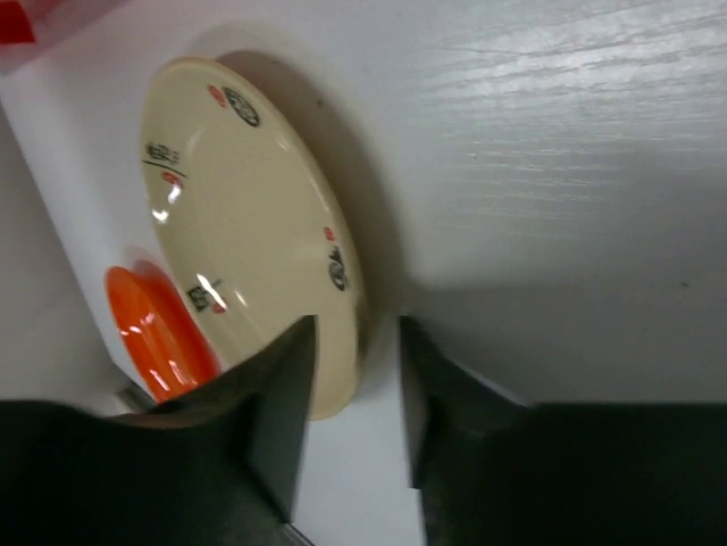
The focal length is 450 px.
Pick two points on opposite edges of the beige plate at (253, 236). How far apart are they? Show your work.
Physical span ≈ 14.5 cm
Edges: (180, 59), (327, 415)
Span in pixels = √((327 - 180)² + (415 - 59)²) = 385 px
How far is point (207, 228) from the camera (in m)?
0.23
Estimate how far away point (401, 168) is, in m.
0.13
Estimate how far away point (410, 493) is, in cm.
19.2
